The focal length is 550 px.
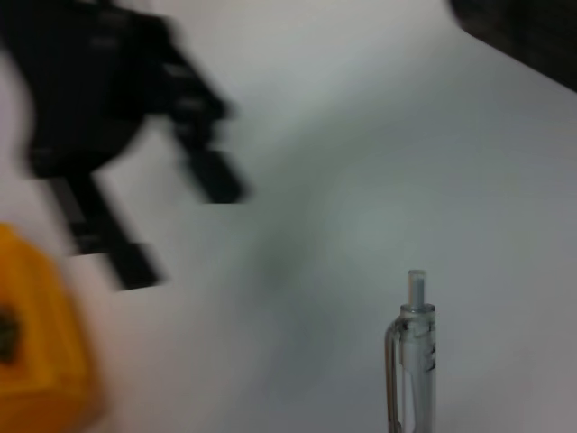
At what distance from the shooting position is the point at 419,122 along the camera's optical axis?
383 mm

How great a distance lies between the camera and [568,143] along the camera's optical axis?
0.330m

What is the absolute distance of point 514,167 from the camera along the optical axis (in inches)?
13.28

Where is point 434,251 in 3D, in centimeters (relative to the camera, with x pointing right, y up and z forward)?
(9.2, -2.0, 33.4)

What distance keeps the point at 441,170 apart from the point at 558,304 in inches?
4.33

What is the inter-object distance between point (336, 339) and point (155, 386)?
0.131 meters

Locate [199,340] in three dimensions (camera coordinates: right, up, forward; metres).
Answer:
(-0.057, -0.083, 0.375)

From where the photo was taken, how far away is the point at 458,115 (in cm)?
37.2

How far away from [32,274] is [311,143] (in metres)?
0.231

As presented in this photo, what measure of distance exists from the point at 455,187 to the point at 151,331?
0.232 m

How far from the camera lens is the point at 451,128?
370 millimetres

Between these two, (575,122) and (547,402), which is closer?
(547,402)

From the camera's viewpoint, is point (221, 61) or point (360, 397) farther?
point (221, 61)

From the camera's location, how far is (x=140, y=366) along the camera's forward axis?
38.7cm

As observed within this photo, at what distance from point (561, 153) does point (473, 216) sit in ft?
0.205

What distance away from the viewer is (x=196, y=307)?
15.36 inches

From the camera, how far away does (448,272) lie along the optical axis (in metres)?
0.324

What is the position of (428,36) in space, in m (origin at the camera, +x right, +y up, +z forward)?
(0.110, 0.137, 0.416)

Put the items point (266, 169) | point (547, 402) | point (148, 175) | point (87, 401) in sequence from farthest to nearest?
point (148, 175) > point (266, 169) > point (87, 401) > point (547, 402)

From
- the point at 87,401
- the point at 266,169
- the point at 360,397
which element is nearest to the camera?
the point at 360,397

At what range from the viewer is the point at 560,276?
29.7 centimetres

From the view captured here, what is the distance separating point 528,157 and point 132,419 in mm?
304
